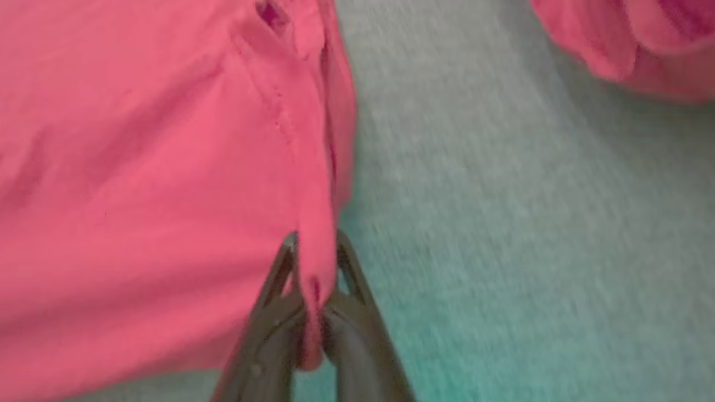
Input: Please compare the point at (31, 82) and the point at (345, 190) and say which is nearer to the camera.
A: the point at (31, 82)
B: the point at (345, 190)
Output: B: the point at (345, 190)
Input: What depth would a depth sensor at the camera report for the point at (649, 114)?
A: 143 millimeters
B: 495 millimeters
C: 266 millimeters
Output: A: 143 millimeters
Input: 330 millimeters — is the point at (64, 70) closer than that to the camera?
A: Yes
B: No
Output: A: Yes
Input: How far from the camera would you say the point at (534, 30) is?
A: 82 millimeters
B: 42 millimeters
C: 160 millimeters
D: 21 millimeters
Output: C: 160 millimeters
